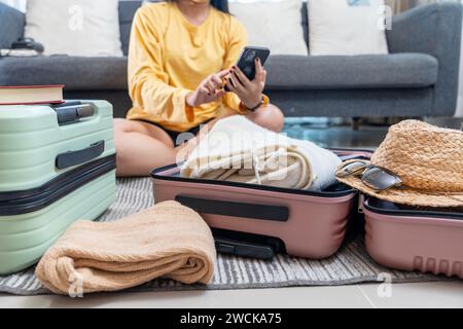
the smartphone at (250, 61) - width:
63 mm.
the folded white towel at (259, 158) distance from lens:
1169 mm.
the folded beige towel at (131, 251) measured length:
306 mm.
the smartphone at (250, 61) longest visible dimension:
151 mm.
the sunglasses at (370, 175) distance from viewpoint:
1139 mm.
